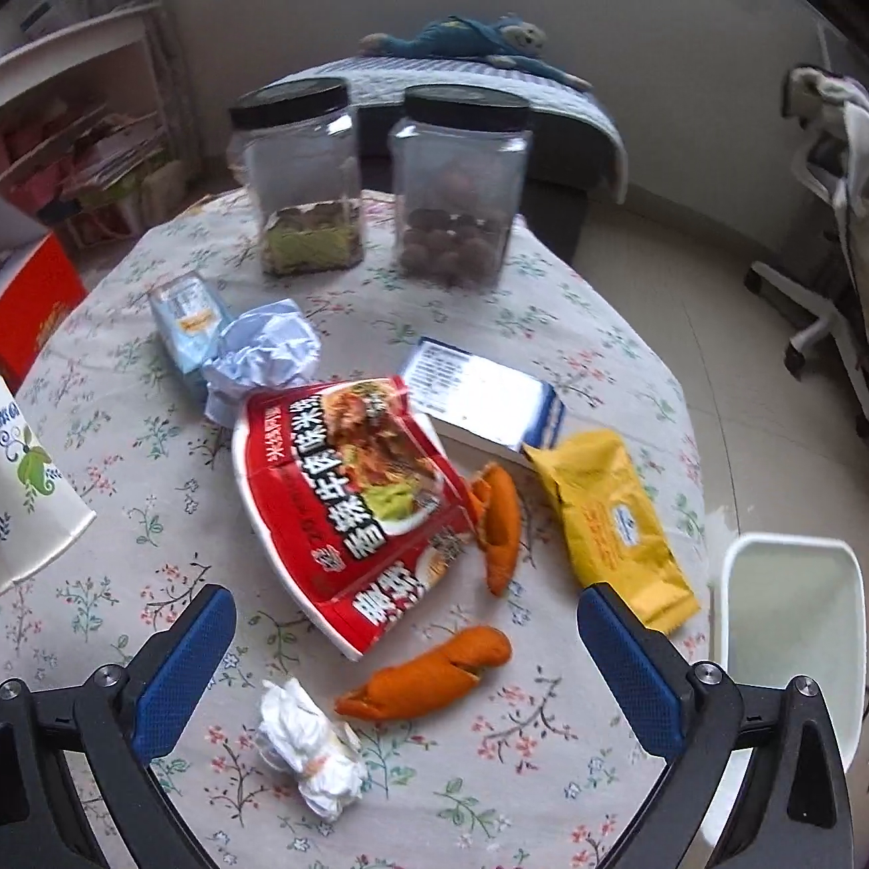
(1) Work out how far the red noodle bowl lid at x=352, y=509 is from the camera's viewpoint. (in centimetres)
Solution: about 16.5 centimetres
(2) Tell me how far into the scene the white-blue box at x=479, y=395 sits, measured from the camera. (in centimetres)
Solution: about 24.0 centimetres
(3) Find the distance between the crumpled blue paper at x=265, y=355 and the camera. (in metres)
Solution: about 0.183 metres
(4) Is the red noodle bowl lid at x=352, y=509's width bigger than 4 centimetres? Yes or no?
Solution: yes
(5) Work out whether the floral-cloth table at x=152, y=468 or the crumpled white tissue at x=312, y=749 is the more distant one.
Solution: the floral-cloth table
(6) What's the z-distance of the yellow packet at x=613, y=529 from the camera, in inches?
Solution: about 8.3 inches
